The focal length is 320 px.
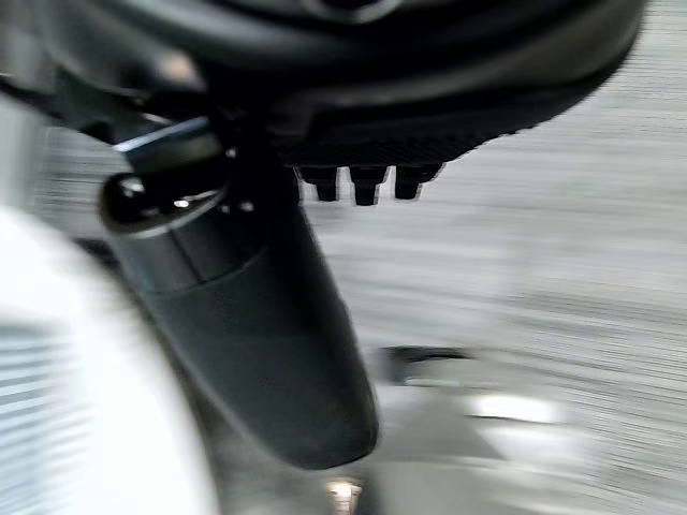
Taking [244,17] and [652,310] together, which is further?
[652,310]

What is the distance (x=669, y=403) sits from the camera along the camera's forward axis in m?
0.490

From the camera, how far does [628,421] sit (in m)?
0.504

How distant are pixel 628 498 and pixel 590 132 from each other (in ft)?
1.962

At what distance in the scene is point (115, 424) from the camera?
1.140ft

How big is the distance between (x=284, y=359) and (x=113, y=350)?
384mm

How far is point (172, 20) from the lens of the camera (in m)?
0.042

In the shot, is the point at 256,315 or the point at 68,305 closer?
the point at 256,315

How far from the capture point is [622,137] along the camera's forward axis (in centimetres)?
55.3

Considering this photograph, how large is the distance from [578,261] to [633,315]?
116mm

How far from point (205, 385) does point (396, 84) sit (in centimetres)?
6.7

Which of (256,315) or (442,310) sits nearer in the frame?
(256,315)

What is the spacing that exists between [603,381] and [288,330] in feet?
2.130

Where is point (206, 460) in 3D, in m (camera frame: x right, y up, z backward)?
(-0.133, -0.189, -0.317)

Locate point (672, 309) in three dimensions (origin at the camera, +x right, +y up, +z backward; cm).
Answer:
(51.7, -6.5, -50.4)

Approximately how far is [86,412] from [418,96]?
1.436ft

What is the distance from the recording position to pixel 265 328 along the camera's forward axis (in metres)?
0.061

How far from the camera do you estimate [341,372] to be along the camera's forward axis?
76 millimetres

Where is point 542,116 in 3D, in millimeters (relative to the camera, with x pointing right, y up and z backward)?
(38, 29, -61)

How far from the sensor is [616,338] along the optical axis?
0.522m

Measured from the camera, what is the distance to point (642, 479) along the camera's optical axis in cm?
48.8

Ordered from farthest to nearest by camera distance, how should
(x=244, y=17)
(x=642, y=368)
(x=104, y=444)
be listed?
(x=642, y=368)
(x=104, y=444)
(x=244, y=17)

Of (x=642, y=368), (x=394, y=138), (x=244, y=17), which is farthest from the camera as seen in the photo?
(x=642, y=368)
